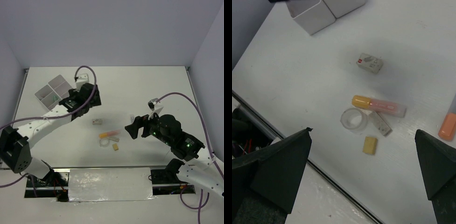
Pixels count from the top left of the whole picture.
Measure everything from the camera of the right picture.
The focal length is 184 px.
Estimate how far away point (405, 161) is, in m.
0.334
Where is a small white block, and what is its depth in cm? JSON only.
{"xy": [370, 63], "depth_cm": 40.2}
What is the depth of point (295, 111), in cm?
46.8
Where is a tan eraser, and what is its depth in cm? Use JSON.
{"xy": [369, 145], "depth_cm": 35.8}
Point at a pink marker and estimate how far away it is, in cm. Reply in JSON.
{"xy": [379, 105], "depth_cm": 37.1}
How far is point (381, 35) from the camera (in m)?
0.432
